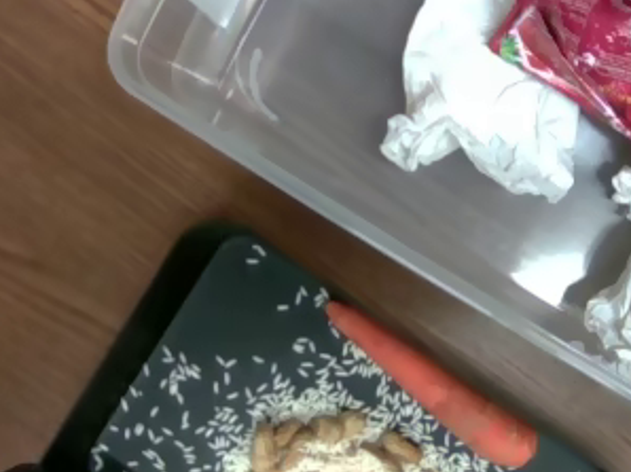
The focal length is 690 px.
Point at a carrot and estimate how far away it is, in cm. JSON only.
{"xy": [430, 386], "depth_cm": 34.6}
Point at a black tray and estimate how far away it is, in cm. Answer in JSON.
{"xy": [168, 354], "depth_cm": 37.7}
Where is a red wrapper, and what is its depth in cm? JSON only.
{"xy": [629, 49], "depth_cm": 31.3}
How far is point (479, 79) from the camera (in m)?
0.323
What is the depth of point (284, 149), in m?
0.363
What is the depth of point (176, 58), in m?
0.308
